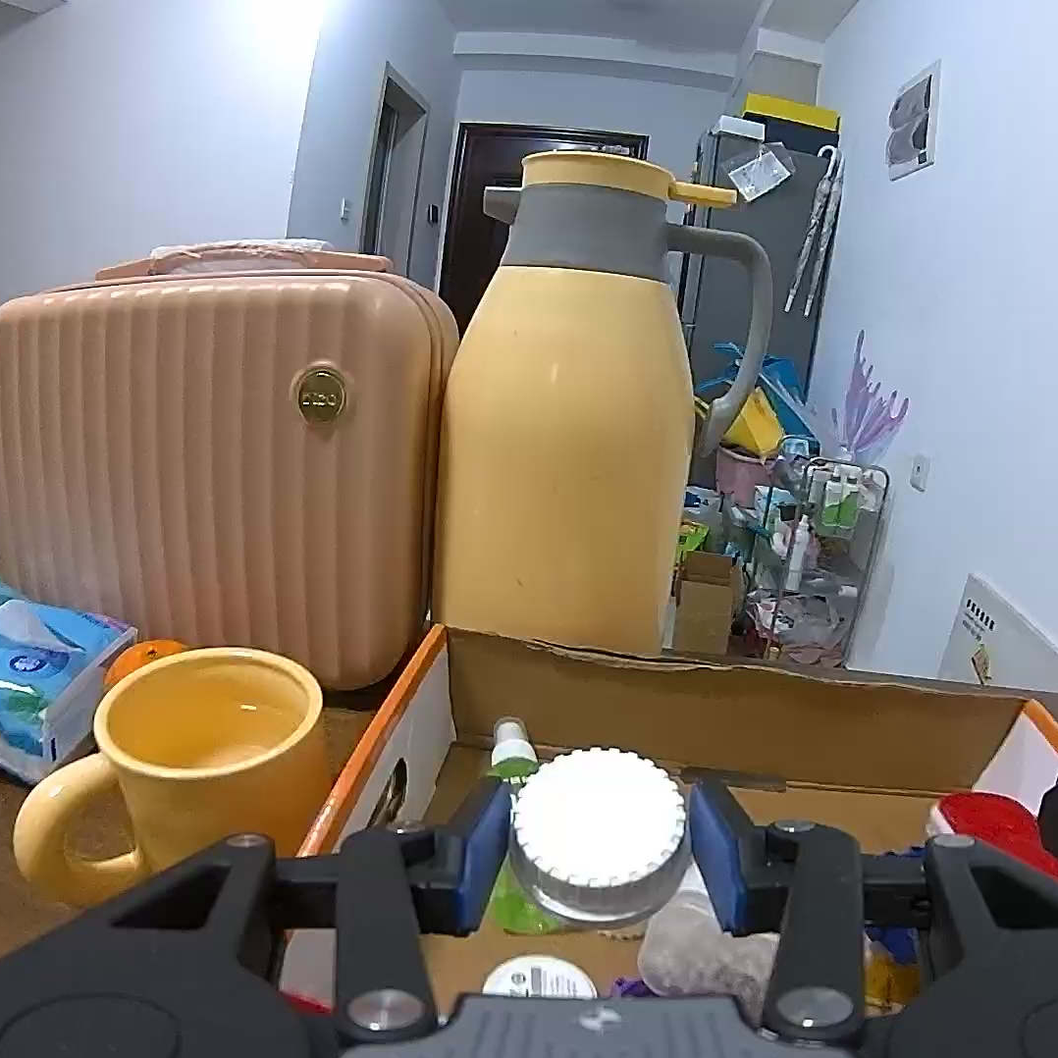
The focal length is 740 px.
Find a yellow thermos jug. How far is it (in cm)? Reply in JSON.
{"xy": [571, 423], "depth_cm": 34.5}
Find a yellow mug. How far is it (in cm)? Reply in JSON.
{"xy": [199, 747], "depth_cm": 28.6}
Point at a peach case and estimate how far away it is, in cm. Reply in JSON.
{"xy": [214, 452], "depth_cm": 33.4}
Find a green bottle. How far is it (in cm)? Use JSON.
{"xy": [511, 747], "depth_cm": 34.3}
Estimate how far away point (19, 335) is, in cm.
29.6
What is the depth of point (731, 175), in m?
2.457
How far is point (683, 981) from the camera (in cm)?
21.9
